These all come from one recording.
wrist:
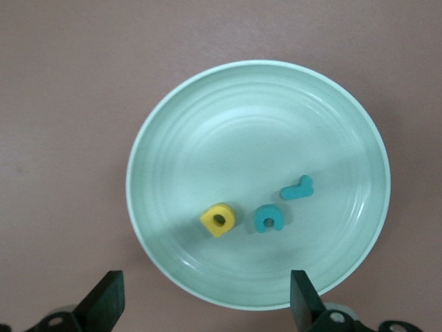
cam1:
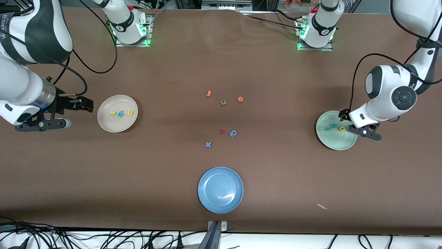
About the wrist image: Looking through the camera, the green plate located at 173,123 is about 21.8 centimetres away.
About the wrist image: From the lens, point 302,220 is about 23.5 centimetres away.
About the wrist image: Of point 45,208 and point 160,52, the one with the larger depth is point 45,208.
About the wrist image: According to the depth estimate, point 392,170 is 22.8 centimetres from the camera.
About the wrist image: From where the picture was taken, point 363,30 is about 20.7 centimetres away.
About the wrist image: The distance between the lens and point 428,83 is 21.1 centimetres.
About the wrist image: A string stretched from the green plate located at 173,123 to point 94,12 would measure 10.4 centimetres.
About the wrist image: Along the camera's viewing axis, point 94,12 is 21.7 centimetres out.
